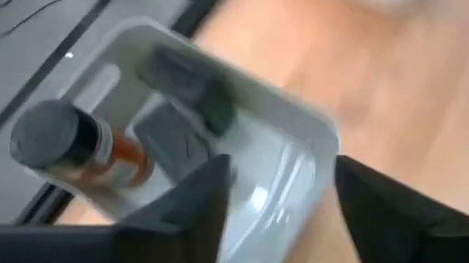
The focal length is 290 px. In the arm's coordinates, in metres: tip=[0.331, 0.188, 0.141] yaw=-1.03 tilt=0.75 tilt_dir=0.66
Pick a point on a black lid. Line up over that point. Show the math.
Black lid: at (43, 135)
Spot straight below the gripper: (288, 210)
Error right in the picture: about -0.140 m
Error up in the picture: about 0.033 m
Picture right, in the arm's axes = (cos(yaw), sin(yaw)) = (cos(-1.03), sin(-1.03)) = (0.515, -0.857)
Picture up, in the arm's axes = (-sin(yaw), cos(yaw)) = (0.857, 0.515)
Move = error right * picture right + error up * picture up = -0.140 * (0.515, -0.857) + 0.033 * (0.857, 0.515) = (-0.044, 0.137) m
Goal = tip + move = (0.331, 0.188) + (-0.044, 0.137) = (0.287, 0.325) m
Length of the move = sqrt((-0.044)^2 + 0.137^2) = 0.144 m
Lined up before moving (within 0.02 m)? 0.144 >= 0.02, so no
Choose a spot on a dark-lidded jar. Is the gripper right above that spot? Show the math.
Dark-lidded jar: at (67, 145)
Spot straight below the gripper: (288, 210)
Error right in the picture: about -0.125 m
Error up in the picture: about 0.027 m
Picture right, in the arm's axes = (cos(yaw), sin(yaw)) = (cos(-1.03), sin(-1.03)) = (0.515, -0.857)
Picture up, in the arm's axes = (-sin(yaw), cos(yaw)) = (0.857, 0.515)
Move = error right * picture right + error up * picture up = -0.125 * (0.515, -0.857) + 0.027 * (0.857, 0.515) = (-0.041, 0.121) m
Goal = tip + move = (0.331, 0.188) + (-0.041, 0.121) = (0.290, 0.309) m
Length of the move = sqrt((-0.041)^2 + 0.121^2) = 0.128 m
Lined up (within 0.02 m)? 0.128 >= 0.02, so no
